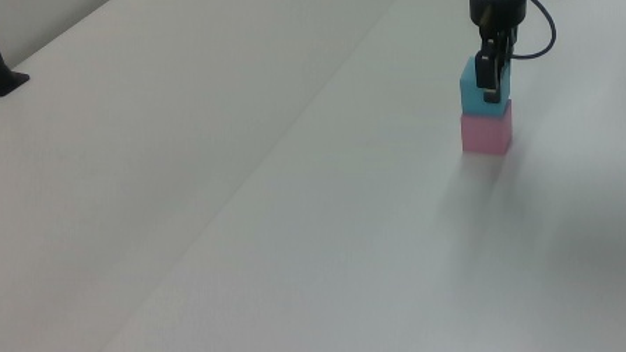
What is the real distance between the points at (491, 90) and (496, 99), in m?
0.022
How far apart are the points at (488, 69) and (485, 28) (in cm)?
5.4
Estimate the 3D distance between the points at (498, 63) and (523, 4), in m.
0.090
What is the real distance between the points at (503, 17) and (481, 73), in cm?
8.1
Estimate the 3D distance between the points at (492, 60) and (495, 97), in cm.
8.6
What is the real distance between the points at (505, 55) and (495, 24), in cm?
5.7
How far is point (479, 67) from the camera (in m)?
1.129
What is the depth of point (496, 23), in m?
1.107
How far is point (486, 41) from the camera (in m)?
1.130
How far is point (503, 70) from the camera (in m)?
1.240
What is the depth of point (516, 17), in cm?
110.7
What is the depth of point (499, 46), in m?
1.133
